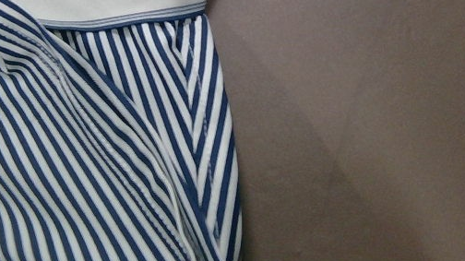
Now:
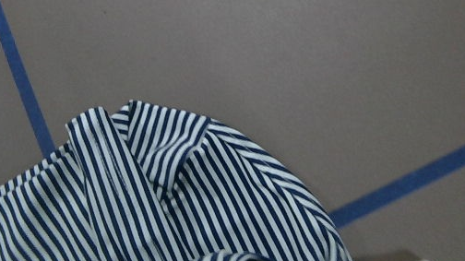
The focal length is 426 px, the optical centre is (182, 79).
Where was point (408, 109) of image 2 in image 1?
out of view
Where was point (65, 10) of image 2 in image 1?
out of view
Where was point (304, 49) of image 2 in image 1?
out of view
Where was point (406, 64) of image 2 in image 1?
out of view
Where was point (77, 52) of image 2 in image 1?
out of view
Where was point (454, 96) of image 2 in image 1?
out of view
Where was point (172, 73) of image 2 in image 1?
out of view
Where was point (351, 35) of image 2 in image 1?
out of view
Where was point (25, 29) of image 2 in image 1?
out of view
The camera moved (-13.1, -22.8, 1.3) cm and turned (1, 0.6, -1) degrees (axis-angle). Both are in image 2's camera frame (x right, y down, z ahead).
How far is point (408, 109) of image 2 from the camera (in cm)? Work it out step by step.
Match in image 1: out of view, so can't triangulate
Depth ≈ 25.0 cm
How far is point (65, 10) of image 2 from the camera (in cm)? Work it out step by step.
Match in image 1: out of view, so can't triangulate
Depth ≈ 30.4 cm
